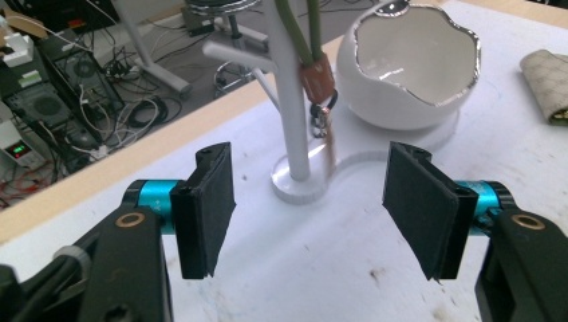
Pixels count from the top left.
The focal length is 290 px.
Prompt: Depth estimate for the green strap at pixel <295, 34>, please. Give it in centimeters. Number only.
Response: 16.7

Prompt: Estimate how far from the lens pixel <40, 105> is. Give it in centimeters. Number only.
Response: 114.8

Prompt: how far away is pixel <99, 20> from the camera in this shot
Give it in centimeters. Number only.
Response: 212.3

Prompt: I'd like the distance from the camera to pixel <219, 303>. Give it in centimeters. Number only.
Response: 22.7

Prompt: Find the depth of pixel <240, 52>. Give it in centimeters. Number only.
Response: 18.1

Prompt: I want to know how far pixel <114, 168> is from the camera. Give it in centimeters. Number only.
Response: 35.1

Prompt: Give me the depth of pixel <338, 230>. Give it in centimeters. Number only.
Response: 25.8

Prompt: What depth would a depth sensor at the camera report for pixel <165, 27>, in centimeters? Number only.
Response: 208.6

